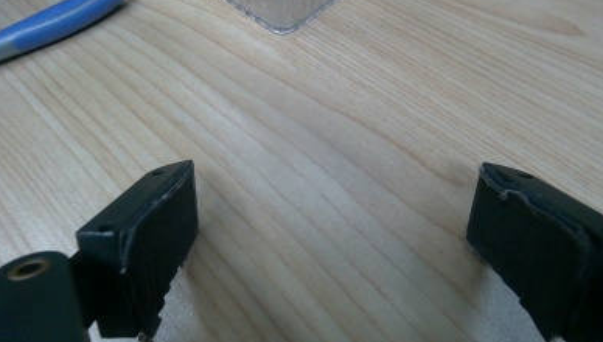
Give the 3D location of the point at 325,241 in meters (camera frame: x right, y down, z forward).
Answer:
(0.007, 0.021, 0.099)

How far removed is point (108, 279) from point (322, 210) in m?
0.06

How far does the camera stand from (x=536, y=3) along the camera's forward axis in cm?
14.7

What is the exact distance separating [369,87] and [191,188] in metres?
0.07

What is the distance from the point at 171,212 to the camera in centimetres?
7.5

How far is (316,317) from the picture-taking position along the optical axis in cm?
9.0

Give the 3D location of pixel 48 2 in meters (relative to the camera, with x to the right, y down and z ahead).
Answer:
(-0.112, -0.075, 0.147)

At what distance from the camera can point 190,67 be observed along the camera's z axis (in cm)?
13.0

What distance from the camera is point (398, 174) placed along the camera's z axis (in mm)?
109

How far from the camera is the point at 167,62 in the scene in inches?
5.15

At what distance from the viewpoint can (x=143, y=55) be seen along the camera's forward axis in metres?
0.13

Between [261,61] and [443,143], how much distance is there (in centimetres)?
7.4

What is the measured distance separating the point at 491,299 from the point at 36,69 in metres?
0.18

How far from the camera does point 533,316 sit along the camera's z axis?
0.227 feet

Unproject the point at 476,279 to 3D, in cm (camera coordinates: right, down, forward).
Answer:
(4.9, 3.0, 9.5)

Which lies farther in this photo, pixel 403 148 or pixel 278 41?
pixel 278 41

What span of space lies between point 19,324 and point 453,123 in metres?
0.12

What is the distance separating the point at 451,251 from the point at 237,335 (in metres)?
0.06

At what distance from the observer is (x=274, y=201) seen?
10.5cm

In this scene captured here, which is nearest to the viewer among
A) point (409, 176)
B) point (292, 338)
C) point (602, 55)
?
point (292, 338)

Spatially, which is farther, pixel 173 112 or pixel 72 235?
pixel 173 112

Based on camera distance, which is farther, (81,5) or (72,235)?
(81,5)

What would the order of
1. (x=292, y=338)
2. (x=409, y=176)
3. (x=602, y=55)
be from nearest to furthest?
1. (x=292, y=338)
2. (x=409, y=176)
3. (x=602, y=55)
